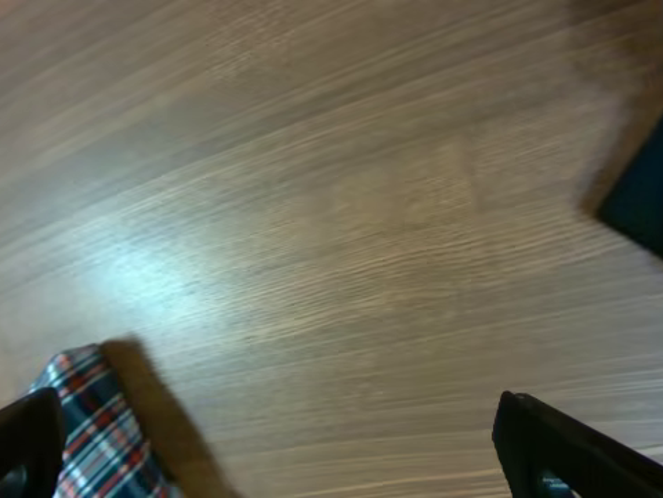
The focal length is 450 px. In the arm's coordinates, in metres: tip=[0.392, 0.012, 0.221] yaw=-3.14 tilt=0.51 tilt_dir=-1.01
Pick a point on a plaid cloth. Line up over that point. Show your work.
Plaid cloth: at (111, 469)
Where the gripper would land: (382, 296)
Gap right in the picture: about -0.200 m
Gap up in the picture: about -0.138 m
Picture right, in the arm's axes = (cos(yaw), sin(yaw)) = (cos(-3.14), sin(-3.14)) = (-1.000, -0.002)
Picture up, in the arm's axes = (-sin(yaw), cos(yaw)) = (0.002, -1.000)
Move = gap right * picture right + gap up * picture up = -0.200 * (-1.000, -0.002) + (-0.138) * (0.002, -1.000) = (0.200, 0.138) m
New position = tip + move = (0.392, 0.012) + (0.200, 0.138) = (0.592, 0.150) m
Length of the move = sqrt(0.200^2 + 0.138^2) = 0.243 m
Lined up before moving (within 0.02 m)? 0.243 >= 0.02, so no
